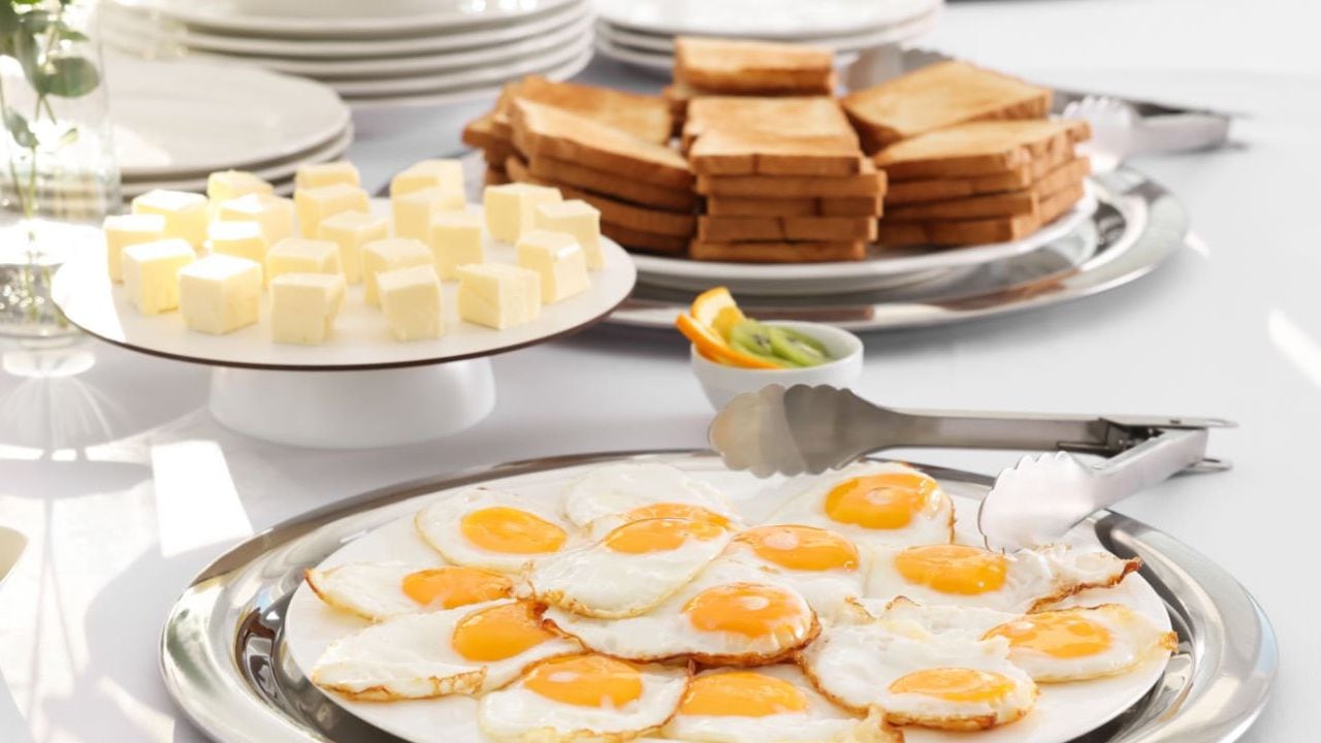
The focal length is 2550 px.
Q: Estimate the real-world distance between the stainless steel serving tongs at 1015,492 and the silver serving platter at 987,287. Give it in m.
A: It's about 0.37 m.
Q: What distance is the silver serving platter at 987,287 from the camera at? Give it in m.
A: Roughly 1.34 m from the viewpoint.
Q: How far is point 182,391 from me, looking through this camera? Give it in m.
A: It's 1.23 m away.
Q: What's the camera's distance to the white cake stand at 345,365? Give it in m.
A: Approximately 1.08 m.
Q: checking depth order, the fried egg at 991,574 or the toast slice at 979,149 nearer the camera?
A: The closer one is the fried egg.
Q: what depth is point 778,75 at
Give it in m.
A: Looks like 1.59 m.
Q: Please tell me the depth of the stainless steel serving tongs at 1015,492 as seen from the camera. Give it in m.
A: I'd estimate 0.98 m.
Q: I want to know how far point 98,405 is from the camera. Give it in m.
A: Close to 1.21 m.
